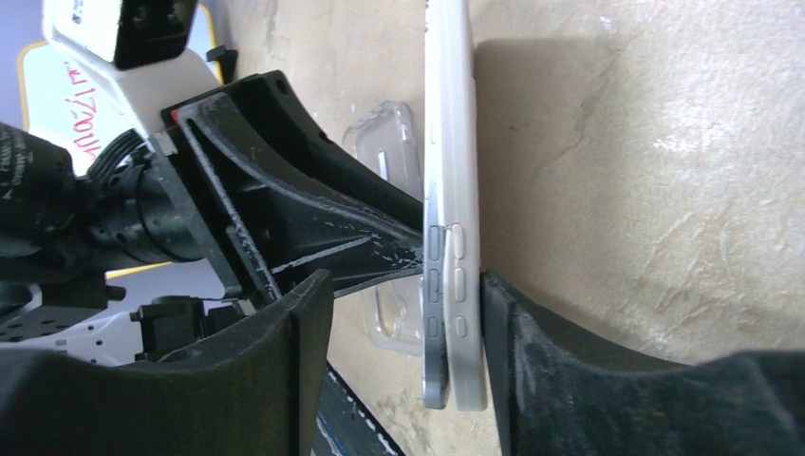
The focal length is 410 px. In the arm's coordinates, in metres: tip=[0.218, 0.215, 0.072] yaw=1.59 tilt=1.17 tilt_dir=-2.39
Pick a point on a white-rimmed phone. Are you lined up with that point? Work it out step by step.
White-rimmed phone: at (451, 306)
Spot straight below the gripper: (522, 258)
Offset right in the picture ≈ 0.024 m, after correcting for the viewing angle (in raw pixels, the point is left of the landing spot)
Offset up in the picture ≈ -0.004 m
Picture right, in the arm's axes = (cos(yaw), sin(yaw)) = (cos(1.59), sin(1.59)) = (-0.019, 1.000)
Picture up, in the arm's axes = (-sin(yaw), cos(yaw)) = (-1.000, -0.019)
Move = offset right × picture right + offset up × picture up = 0.024 × (-0.019, 1.000) + (-0.004) × (-1.000, -0.019) = (0.004, 0.024) m
Goal = tip + move = (0.218, 0.215) + (0.004, 0.024) = (0.222, 0.239) m
Distance to move = √(0.004² + 0.024²) = 0.024 m
Lined up (within 0.02 m)? 0.024 ≥ 0.02, so no
